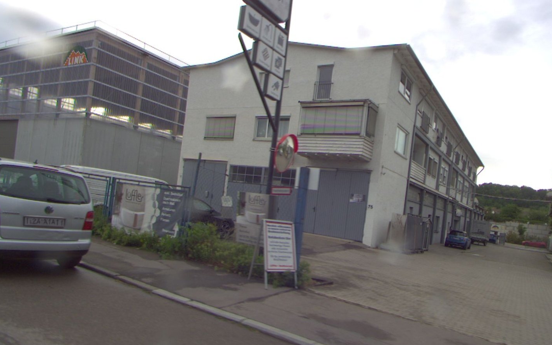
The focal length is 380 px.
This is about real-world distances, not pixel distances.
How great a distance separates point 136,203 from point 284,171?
407cm

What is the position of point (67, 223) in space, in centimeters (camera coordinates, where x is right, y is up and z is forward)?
(-318, -77, 617)

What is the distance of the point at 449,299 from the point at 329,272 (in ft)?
9.88

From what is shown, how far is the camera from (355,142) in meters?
18.0

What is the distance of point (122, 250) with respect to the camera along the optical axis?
8664 millimetres

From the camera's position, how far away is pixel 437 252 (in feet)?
76.8

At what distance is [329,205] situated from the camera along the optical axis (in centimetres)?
1977

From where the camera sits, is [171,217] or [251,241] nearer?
[251,241]

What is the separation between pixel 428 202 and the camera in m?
28.2

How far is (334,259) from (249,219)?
6.08 meters

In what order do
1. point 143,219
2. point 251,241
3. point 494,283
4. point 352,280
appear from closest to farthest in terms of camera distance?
point 251,241 < point 352,280 < point 143,219 < point 494,283

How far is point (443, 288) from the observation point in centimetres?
928

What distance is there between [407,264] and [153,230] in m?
9.44

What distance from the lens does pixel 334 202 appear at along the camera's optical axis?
19.6 metres

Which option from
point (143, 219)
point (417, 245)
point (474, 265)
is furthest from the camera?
point (417, 245)

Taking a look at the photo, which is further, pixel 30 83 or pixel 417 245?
pixel 30 83

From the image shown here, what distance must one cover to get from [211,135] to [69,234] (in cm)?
1934

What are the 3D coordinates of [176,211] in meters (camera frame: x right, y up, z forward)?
(-2.23, -0.86, 8.95)

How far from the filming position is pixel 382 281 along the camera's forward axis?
9276 mm

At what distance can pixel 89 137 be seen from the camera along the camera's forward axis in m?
31.5

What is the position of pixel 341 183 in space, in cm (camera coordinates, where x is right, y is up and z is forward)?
(338, -53, 1955)

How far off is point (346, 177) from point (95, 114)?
21.9 meters

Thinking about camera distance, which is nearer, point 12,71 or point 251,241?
point 251,241
